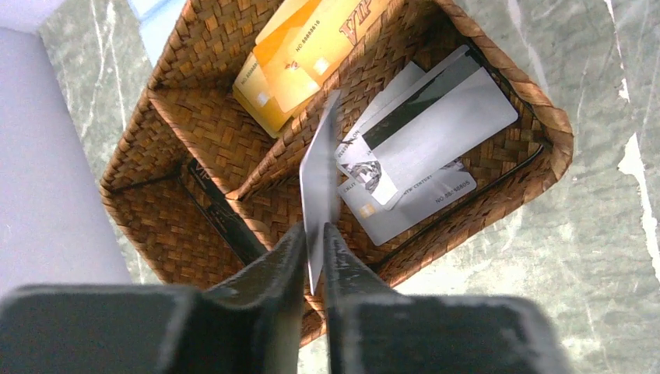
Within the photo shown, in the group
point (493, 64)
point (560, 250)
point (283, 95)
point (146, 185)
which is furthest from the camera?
point (146, 185)

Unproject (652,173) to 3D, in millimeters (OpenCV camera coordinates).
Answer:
(170, -8, 174)

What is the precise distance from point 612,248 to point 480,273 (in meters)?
0.074

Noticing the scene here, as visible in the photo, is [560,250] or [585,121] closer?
[585,121]

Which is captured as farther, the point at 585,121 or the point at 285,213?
the point at 285,213

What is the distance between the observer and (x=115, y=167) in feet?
0.823

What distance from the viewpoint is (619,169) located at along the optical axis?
0.591 feet

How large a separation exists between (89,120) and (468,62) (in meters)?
0.410

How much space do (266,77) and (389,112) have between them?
9.6cm

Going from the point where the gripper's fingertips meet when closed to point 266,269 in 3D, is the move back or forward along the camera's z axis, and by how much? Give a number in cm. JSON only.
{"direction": "back", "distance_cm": 5.9}

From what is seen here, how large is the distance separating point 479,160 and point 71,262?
0.451 m

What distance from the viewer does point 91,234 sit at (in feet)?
1.362

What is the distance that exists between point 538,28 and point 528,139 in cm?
6.0

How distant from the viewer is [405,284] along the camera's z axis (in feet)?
0.834

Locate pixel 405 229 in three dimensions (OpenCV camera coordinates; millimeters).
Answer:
(54, 29, 240)

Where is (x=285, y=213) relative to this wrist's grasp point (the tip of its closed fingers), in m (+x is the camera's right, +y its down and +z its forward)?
(-0.024, -0.001, 0.082)

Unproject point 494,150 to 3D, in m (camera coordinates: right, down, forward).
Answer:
(0.100, -0.023, 0.202)

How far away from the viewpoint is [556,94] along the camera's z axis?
7.28 inches

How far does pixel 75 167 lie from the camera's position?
415mm

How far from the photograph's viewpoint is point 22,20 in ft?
1.243

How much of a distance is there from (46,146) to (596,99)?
1.728 ft

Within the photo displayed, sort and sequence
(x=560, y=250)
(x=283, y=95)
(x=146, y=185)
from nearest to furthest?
(x=560, y=250)
(x=283, y=95)
(x=146, y=185)

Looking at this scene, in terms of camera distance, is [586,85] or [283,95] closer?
[586,85]

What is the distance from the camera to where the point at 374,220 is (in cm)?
24.9

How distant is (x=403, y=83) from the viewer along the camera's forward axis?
0.215 meters

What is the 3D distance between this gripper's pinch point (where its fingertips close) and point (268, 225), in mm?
70

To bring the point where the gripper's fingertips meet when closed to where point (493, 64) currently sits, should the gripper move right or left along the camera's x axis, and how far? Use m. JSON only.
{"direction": "right", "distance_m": 0.069}
